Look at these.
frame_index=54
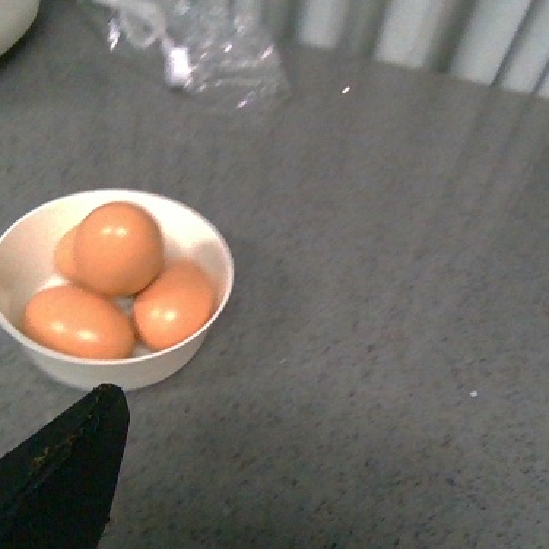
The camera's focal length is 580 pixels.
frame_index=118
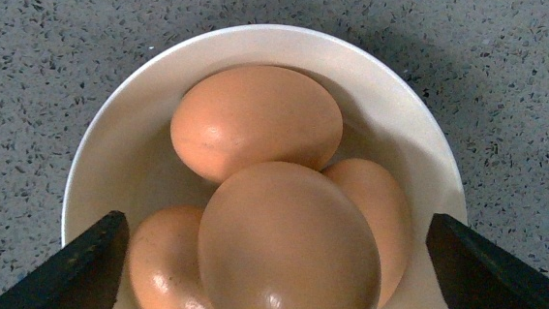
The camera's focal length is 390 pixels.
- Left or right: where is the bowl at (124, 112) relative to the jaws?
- Left
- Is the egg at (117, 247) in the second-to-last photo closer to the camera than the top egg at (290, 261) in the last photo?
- Nope
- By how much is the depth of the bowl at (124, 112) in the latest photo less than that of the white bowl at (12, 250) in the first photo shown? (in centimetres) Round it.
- 18 centimeters
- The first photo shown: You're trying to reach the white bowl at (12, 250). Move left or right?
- Left
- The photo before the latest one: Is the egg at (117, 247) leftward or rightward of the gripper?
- Left
